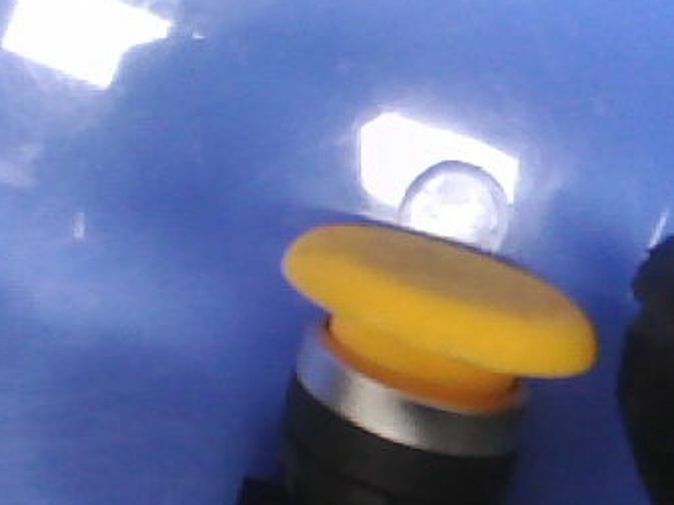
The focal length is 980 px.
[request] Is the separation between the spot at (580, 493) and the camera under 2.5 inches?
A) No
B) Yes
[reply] A
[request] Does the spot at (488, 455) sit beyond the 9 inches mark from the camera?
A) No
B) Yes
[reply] A
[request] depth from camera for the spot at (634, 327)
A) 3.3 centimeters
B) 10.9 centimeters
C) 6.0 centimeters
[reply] B
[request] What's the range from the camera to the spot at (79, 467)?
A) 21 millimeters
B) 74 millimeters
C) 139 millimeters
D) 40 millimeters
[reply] C
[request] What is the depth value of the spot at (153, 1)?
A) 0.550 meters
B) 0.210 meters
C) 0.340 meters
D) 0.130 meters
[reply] D
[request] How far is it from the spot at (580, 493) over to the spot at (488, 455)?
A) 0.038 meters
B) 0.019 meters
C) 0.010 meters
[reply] A
